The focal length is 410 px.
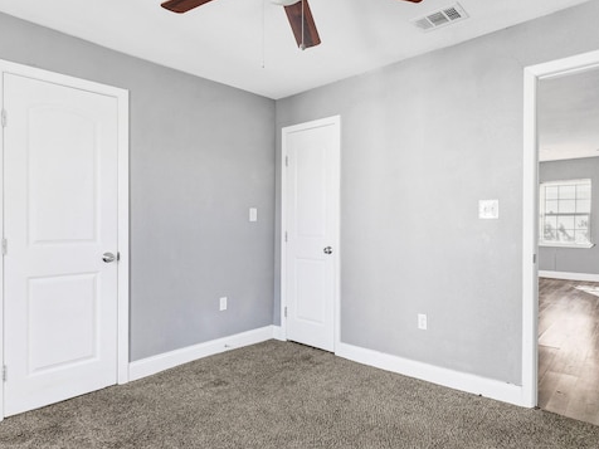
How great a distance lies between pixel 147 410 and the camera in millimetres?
2719

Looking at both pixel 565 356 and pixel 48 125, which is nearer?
pixel 48 125

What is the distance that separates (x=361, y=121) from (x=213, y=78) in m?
1.39

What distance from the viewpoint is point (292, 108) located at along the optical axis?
415 centimetres

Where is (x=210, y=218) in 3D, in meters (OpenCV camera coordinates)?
(-0.79, -0.06, 3.79)

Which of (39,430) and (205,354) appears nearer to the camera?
(39,430)

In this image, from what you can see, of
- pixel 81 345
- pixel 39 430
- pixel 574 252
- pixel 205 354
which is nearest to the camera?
pixel 39 430

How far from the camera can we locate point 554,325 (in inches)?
176

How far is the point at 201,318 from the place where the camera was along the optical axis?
3.73 meters

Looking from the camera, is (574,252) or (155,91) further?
(574,252)

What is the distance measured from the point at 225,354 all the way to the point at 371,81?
8.98 feet

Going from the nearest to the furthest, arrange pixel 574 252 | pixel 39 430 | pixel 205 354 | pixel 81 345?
pixel 39 430, pixel 81 345, pixel 205 354, pixel 574 252

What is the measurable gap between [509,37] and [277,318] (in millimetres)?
3208

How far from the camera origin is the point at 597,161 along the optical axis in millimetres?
7619

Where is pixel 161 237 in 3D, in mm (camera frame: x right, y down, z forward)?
(-1113, 104, 3460)

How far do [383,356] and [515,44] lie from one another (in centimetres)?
251

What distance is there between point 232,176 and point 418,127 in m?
1.79

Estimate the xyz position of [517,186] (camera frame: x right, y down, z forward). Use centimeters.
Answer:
(144, -25, 258)

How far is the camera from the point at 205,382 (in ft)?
10.3

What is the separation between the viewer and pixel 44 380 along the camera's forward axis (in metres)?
2.84

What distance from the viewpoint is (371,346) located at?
3439 millimetres

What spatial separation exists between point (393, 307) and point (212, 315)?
1641 millimetres

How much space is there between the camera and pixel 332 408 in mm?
2637
